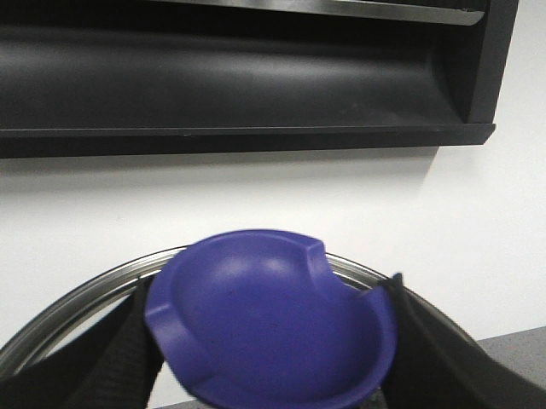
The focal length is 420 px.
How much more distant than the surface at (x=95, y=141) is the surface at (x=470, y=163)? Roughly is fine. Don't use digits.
twenty-one centimetres

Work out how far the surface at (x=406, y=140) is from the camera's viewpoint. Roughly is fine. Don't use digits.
forty-three centimetres

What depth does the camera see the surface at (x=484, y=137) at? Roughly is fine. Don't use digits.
forty-five centimetres

